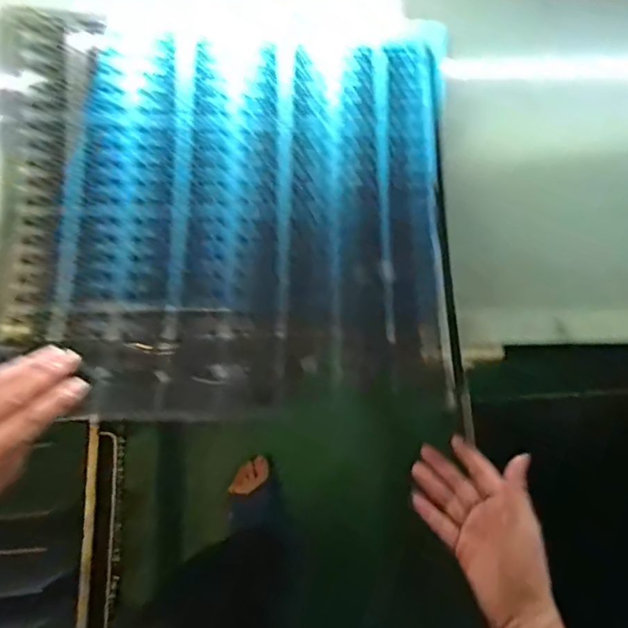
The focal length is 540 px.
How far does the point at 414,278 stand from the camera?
0.47 metres

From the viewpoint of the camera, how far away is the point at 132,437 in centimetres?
137.7

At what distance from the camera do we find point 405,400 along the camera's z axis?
1268mm

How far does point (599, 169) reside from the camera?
656 mm

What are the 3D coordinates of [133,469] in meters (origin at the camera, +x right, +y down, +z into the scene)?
(-0.403, 0.339, 1.364)

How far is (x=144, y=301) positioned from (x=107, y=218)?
0.08 meters

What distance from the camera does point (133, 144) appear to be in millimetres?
480

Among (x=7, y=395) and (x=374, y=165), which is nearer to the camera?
(x=7, y=395)

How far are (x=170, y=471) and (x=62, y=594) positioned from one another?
15.00 inches

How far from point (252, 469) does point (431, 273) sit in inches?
35.35

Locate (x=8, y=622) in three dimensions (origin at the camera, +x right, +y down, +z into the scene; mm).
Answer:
(-460, 455, 971)

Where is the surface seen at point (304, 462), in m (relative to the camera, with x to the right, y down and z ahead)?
(-0.013, 0.318, 1.294)

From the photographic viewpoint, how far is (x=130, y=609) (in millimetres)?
1253

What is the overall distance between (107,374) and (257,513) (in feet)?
2.97

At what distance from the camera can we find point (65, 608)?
1026mm

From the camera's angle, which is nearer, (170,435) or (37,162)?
(37,162)

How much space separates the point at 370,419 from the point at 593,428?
1.544 ft

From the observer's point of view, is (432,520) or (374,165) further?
(432,520)

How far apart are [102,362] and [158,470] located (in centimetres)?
98.6

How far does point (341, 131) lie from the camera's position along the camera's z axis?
48.5 cm

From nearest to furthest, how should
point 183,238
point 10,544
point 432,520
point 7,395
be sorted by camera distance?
point 7,395 → point 183,238 → point 432,520 → point 10,544

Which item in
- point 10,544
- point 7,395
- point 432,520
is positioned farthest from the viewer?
point 10,544

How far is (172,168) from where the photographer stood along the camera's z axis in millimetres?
478
